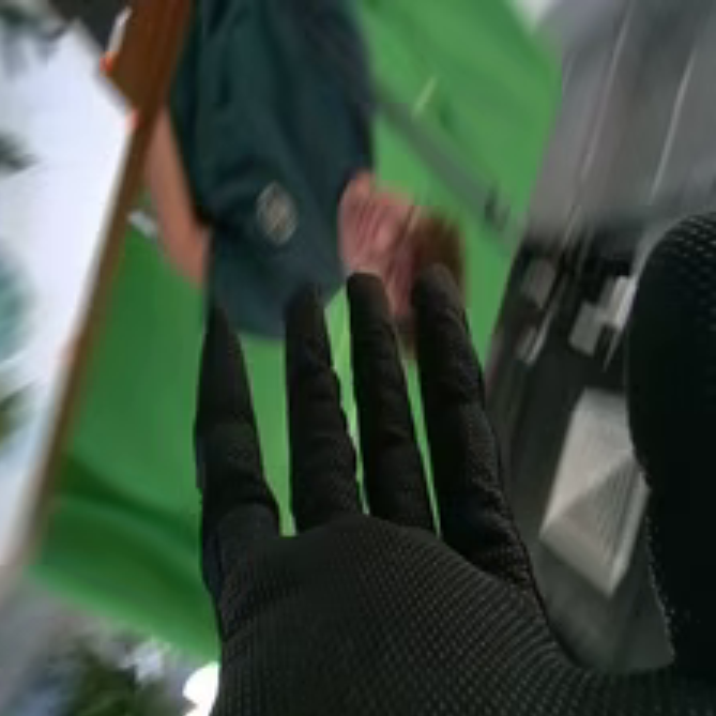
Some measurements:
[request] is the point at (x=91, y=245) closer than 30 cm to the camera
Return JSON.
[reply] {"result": false}
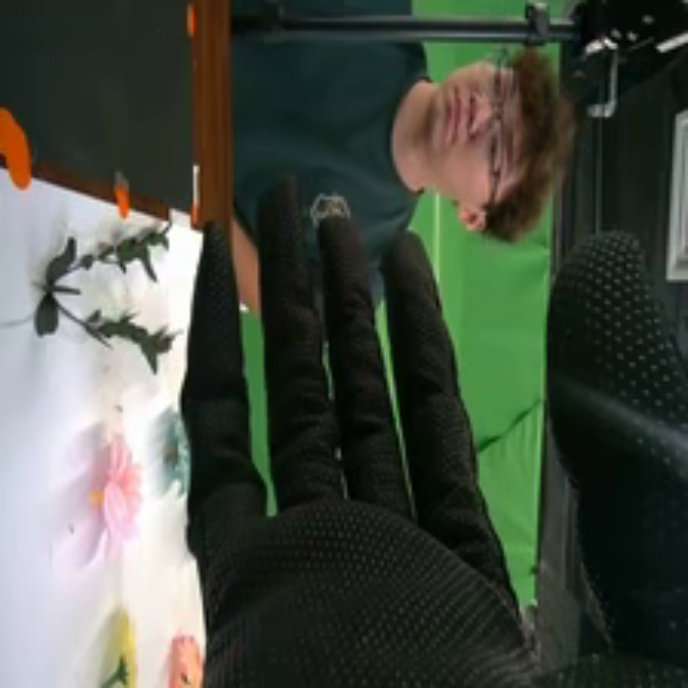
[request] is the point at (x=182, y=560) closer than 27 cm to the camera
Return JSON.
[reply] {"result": false}
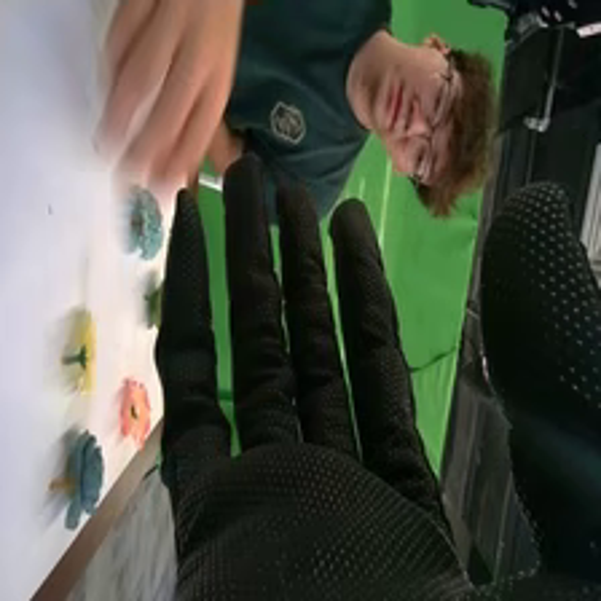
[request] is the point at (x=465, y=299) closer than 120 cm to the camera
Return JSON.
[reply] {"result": false}
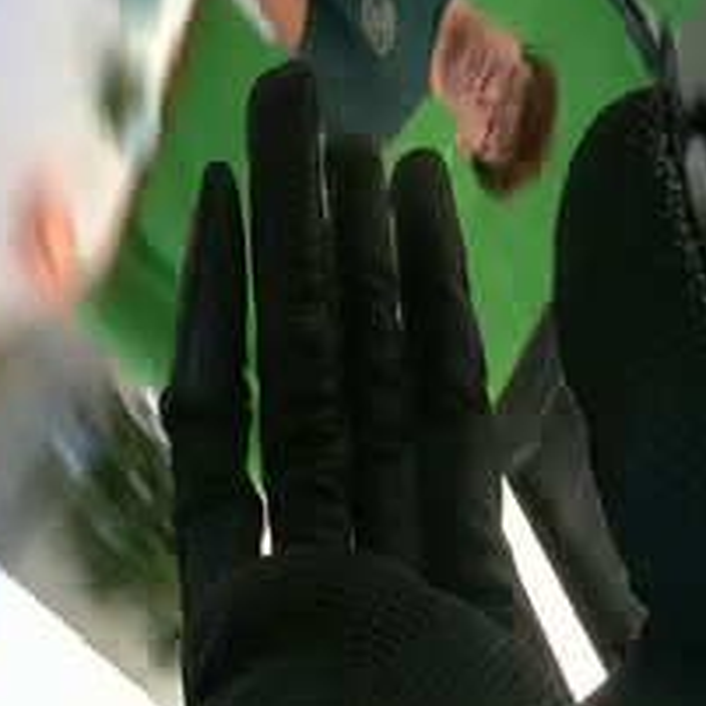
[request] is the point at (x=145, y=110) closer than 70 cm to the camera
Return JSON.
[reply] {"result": true}
